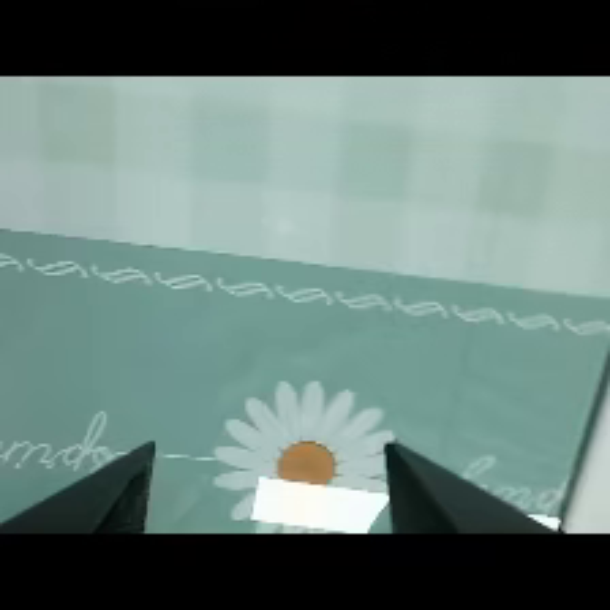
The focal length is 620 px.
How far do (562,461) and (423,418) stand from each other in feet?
0.348

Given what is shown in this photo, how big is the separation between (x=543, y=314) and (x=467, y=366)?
0.057 m

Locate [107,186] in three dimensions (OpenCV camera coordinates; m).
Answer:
(-0.089, -0.087, 0.354)

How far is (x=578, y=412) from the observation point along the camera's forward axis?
1.389 ft

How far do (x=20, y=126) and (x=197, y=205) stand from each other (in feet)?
0.339

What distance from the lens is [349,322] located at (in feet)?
1.289

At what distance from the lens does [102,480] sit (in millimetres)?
160

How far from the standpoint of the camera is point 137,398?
1.324 ft

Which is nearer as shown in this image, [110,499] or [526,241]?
[110,499]

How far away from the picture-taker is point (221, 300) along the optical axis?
1.258 ft

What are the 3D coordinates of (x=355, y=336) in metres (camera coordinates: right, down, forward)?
(0.057, -0.002, 0.396)

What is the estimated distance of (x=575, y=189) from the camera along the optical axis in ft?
1.213

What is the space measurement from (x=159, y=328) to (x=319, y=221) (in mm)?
118

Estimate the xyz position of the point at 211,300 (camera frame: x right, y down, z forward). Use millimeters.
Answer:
(-33, -24, 383)

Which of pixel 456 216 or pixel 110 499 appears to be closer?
pixel 110 499

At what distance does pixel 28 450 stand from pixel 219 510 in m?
0.134

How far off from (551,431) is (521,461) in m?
0.029

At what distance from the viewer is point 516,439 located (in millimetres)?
427

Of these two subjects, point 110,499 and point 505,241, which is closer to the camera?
point 110,499

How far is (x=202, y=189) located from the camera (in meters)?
0.358

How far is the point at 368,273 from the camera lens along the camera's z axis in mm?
382
